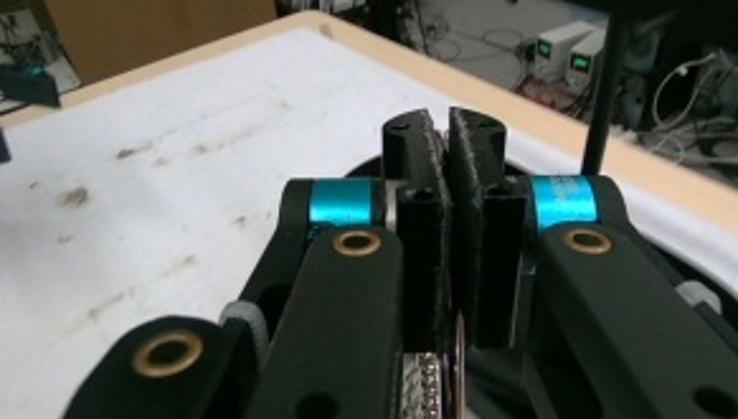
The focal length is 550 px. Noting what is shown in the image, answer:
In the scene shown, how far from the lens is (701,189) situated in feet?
1.401

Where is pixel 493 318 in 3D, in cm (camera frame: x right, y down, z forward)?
(2.0, 1.7, 8.8)

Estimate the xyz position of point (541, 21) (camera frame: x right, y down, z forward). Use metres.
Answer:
(0.732, -0.797, 2.274)

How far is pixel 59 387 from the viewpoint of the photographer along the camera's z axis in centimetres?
33.4

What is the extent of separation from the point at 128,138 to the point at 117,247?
6.45 inches

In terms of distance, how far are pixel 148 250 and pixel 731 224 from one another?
1.419ft

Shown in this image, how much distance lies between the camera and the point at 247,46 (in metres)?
0.694

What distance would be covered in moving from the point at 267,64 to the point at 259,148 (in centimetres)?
18.2

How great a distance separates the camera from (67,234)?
1.451 ft

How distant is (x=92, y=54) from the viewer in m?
1.847

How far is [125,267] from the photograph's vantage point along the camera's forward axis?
16.04 inches

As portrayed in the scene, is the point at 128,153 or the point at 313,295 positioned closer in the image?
the point at 313,295

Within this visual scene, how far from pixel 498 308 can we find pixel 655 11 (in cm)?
21.9

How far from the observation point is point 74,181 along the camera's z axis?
0.496 meters

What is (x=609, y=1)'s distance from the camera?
259 mm

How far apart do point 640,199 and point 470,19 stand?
2133 mm

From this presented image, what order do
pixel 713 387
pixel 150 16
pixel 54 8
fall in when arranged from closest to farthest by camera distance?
pixel 713 387 < pixel 54 8 < pixel 150 16

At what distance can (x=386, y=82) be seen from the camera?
59.1 cm

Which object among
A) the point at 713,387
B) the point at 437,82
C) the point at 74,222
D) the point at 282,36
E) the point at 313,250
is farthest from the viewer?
the point at 282,36

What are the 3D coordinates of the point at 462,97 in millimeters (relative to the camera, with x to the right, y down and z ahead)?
(97, -115, 561)

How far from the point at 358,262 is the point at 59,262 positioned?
41.5 centimetres

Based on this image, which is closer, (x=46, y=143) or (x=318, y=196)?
(x=318, y=196)

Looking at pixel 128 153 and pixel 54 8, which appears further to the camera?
pixel 54 8
